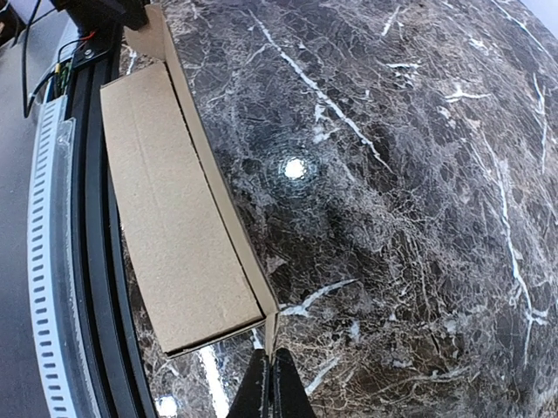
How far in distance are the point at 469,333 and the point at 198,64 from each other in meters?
0.375

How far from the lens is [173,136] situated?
0.154 m

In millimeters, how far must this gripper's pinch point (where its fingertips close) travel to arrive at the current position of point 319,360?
124

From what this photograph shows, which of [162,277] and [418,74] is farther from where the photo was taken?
[418,74]

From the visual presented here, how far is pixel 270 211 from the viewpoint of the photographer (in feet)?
0.781

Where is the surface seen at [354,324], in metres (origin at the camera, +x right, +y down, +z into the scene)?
(0.062, 0.085, 0.204)

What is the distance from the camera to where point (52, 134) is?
29.1 cm

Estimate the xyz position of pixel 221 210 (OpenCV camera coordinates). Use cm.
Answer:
(-2.3, 0.0, 13.5)

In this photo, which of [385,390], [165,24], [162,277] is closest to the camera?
[162,277]

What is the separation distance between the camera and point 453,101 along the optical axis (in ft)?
0.852

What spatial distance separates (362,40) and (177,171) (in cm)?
27.6

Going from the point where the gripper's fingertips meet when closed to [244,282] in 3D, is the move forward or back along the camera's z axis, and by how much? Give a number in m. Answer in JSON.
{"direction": "forward", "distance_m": 0.032}

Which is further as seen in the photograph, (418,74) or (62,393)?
(418,74)

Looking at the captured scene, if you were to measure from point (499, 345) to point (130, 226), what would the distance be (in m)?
0.286

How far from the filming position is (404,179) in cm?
23.7

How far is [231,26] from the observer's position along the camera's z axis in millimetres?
321

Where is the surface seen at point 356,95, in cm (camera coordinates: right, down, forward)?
(8.3, -11.2, 26.9)

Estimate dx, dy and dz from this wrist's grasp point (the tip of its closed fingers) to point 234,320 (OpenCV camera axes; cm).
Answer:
(-1.6, -0.5, 2.7)

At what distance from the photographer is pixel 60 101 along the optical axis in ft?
1.011

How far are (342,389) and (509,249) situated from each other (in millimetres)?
189

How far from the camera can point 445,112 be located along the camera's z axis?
0.256m

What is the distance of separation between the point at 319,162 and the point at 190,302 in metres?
0.167

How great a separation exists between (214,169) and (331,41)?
0.837 feet

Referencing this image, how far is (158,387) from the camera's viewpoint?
0.198 m

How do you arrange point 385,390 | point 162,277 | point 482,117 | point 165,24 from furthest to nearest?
point 482,117 > point 385,390 > point 165,24 > point 162,277

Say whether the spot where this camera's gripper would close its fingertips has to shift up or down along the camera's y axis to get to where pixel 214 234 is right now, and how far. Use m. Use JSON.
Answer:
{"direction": "up", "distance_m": 0.041}

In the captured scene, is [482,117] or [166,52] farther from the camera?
[482,117]
